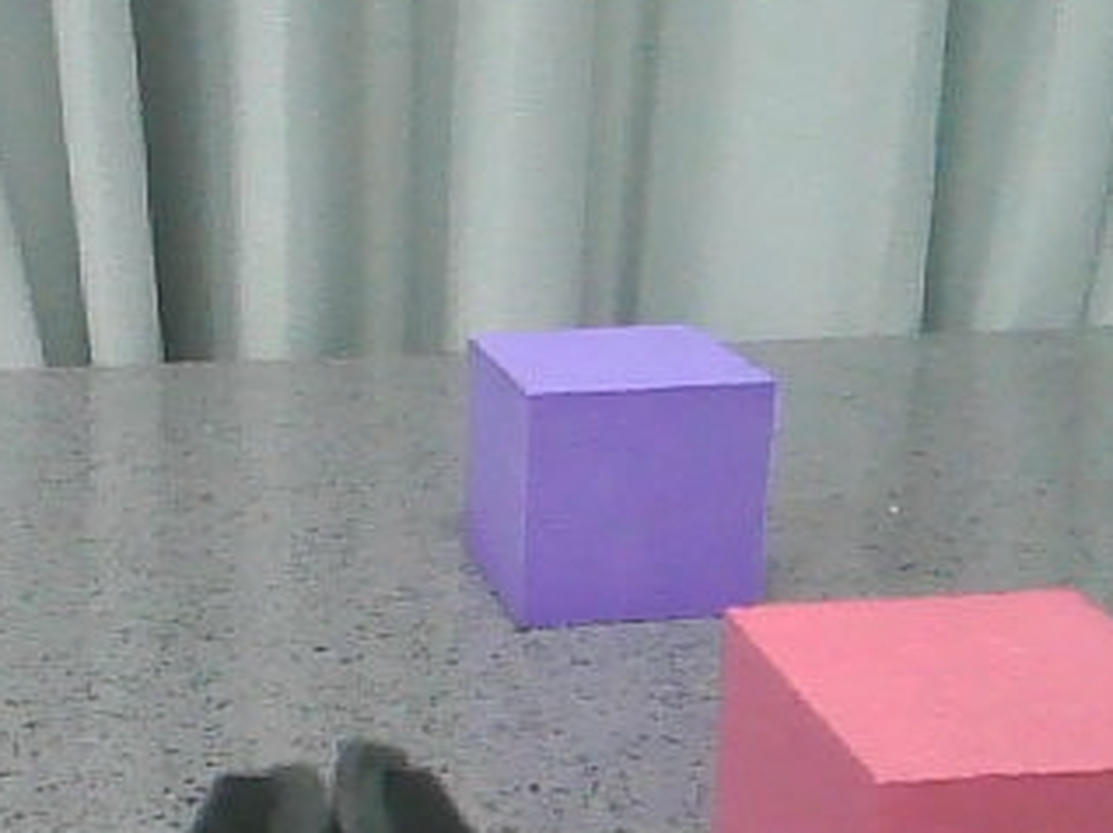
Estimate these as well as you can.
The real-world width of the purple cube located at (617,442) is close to 7.7 cm.
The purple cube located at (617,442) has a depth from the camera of 40.1 cm.
